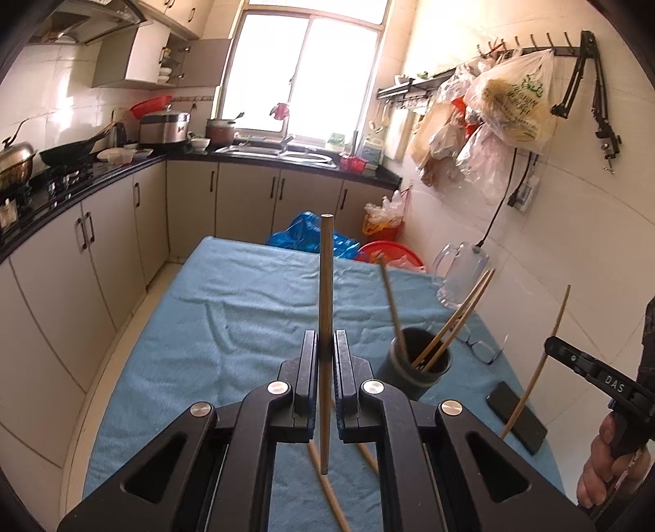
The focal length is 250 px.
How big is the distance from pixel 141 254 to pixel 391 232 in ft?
4.614

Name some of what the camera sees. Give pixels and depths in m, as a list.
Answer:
- wooden chopstick [326,278]: 0.109 m
- dark round holder [412,372]: 0.261 m
- blue cloth [229,311]: 0.396 m

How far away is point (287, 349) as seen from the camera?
1.191 feet

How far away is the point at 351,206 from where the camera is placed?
1.476 meters

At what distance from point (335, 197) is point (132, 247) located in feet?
3.886

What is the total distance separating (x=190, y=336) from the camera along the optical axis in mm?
330

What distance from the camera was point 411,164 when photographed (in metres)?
1.286

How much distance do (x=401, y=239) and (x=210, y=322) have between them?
3.828 ft

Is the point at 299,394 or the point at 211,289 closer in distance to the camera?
the point at 299,394

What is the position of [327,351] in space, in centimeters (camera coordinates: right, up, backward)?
(0.1, -3.7, -11.4)

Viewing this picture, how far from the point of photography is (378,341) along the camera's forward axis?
42.2cm

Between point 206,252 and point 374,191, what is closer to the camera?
point 206,252

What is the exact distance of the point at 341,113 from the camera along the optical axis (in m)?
1.683

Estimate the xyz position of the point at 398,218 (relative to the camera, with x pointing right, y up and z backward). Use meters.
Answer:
(0.380, 0.288, -1.268)

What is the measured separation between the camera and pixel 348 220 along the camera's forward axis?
152.2cm

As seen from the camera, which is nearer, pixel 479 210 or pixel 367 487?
pixel 367 487

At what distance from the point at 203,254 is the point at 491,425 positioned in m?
0.661

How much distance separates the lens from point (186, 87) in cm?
131.2
